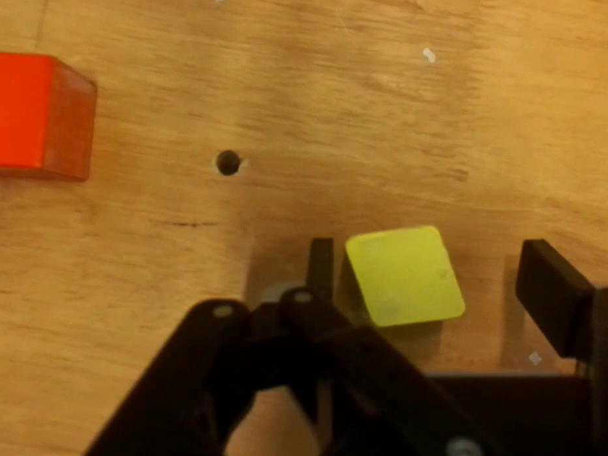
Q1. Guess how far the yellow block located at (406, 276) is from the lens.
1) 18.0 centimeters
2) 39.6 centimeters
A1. 1

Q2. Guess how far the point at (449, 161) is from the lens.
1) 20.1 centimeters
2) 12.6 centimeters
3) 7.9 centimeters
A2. 1

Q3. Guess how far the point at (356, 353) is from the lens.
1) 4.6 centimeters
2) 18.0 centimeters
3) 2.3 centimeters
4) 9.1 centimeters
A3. 4

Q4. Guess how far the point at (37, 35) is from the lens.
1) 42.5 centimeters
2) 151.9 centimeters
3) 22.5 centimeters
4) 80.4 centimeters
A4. 3

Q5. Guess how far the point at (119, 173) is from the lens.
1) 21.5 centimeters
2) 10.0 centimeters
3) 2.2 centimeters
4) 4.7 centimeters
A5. 1

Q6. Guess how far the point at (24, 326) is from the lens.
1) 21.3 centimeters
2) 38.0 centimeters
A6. 1

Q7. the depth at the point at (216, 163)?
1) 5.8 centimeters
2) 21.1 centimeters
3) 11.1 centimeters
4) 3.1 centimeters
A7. 2

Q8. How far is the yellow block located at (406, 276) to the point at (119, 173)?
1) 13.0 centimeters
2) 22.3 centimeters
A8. 1

